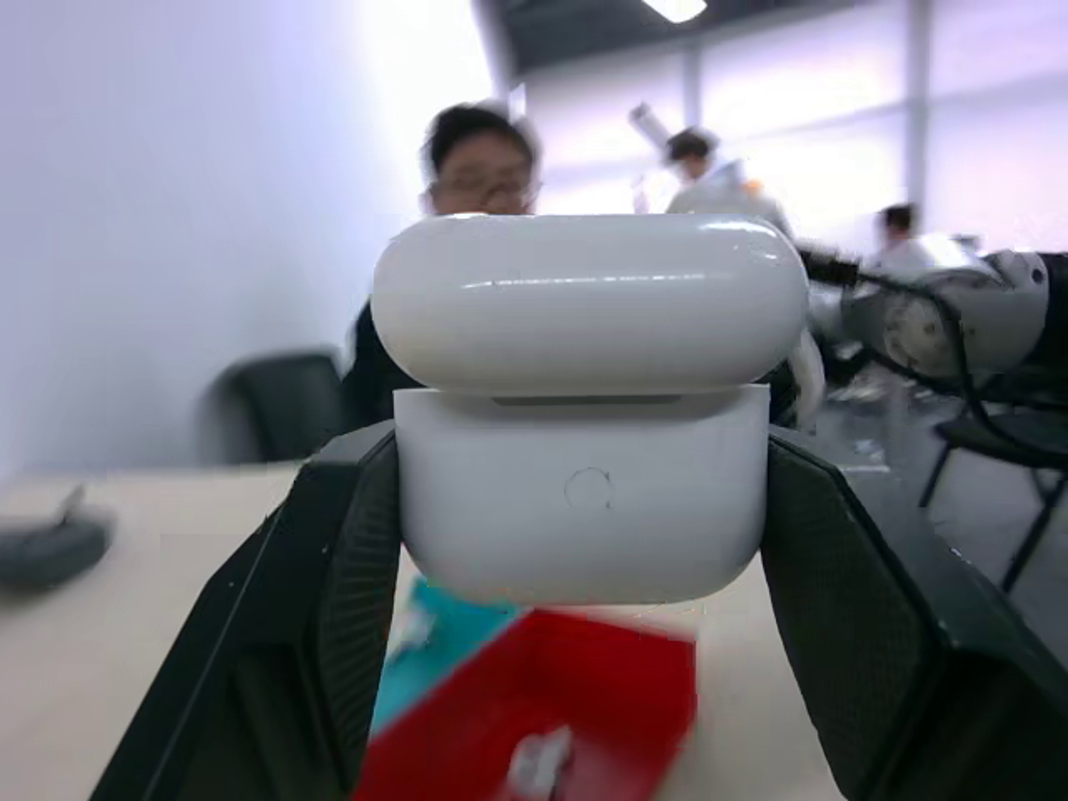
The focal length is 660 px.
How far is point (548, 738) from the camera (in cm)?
31.8
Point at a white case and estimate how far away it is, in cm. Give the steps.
Pixel: (588, 411)
Opposite edges: (400, 498), (764, 495)
Span in pixels = √((764 - 400)² + (498 - 495)²) = 364 px
Actual span ≈ 4.9 cm
Depth = focal length × actual span / span in pixels = 660 × 4.9 / 364 = 8.9 cm
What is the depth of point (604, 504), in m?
0.09
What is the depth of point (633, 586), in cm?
9.0
